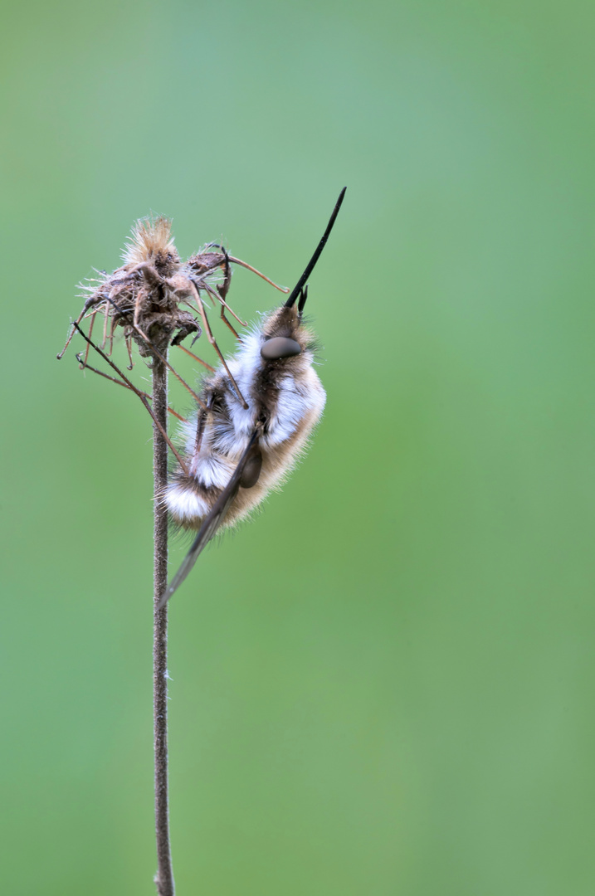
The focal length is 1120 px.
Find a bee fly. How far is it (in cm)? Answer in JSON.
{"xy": [246, 425], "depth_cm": 5.4}
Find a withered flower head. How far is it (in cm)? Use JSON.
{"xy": [157, 289], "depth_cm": 4.7}
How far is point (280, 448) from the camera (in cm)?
5.5
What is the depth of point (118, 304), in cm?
4.7
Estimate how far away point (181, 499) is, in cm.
5.2
